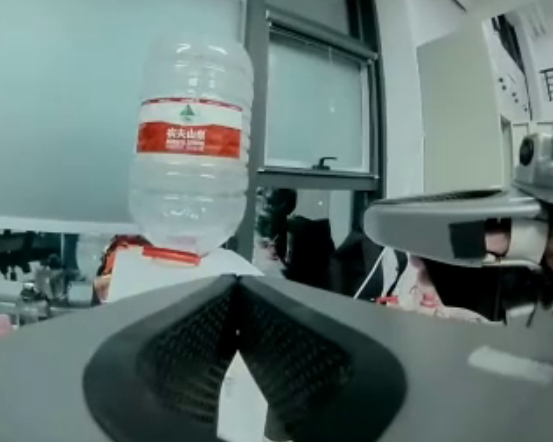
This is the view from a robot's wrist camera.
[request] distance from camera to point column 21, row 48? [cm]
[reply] Somewhere near 57.9 centimeters.
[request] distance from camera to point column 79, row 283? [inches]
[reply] 38.8 inches.
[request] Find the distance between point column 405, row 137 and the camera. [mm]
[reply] It's roughly 1432 millimeters from the lens.
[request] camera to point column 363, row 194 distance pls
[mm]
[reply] Looks like 1656 millimeters.
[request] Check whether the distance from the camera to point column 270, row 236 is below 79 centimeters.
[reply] no
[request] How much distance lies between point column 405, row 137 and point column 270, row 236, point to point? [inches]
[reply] They're about 37.4 inches apart.
